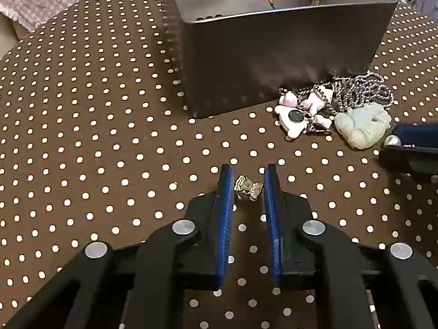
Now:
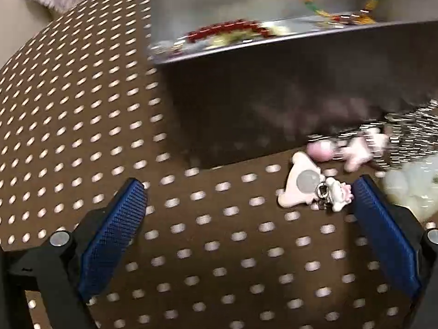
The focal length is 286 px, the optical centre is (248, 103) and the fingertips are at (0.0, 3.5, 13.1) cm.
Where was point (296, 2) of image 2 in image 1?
[260, 3]
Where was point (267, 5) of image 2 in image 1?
[238, 6]
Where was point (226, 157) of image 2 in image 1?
[215, 110]
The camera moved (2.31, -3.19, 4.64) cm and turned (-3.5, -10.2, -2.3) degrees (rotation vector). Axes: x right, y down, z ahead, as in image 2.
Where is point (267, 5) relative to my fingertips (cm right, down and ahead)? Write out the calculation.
Same point in image 1: (238, 6)
Lens distortion: small
With the camera's turn undone = (238, 6) rotated by (3.5, 10.2, 2.3) degrees = (294, -14)
Parallax in x = 294 - 267 = 27 px
Pixels from centre = 294 - 248 = 46 px
Depth = (focal length * move right - pixels from centre * move ahead) / parallax = (286 * 2.31 - 46 * 4.64) / 27 = (660.66 - 213.44) / 27 = 447.22 / 27 = 16.6 cm
Right of the camera ≈ 1.2 cm
Down from the camera ≈ -5.9 cm
Offset = (right, down, depth) - fingertips = (1.2, -5.9, 16.6) - (0.0, 3.5, 13.1) = (1.2, -9.4, 3.5) cm
Between the fingers? no
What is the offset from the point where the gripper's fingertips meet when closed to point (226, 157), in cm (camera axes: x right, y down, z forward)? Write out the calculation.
Same point in image 1: (215, 110)
Lens distortion: small
With the camera's turn undone = (215, 110) rotated by (3.5, 10.2, 2.3) degrees = (266, 92)
Parallax in y = 92 - 157 = -65 px
Pixels from centre = 92 - 103 = -11 px
Depth = (focal length * move down - pixels from centre * move ahead) / parallax = (286 * (-3.19) - (-11) * 4.64) / (-65) = (-912.34 - (-51.04)) / (-65) = -861.3 / (-65) = 13.3 cm
Right of the camera = (x - centre x) * depth / focal length = (226 - 248) * 13.3 / 286 = -1.0 cm
Down from the camera = (y - centre y) * depth / focal length = (157 - 103) * 13.3 / 286 = 2.5 cm
Offset = (right, down, depth) - fingertips = (-1.0, 2.5, 13.3) - (0.0, 3.5, 13.1) = (-1.0, -1.0, 0.2) cm
Between the fingers? yes
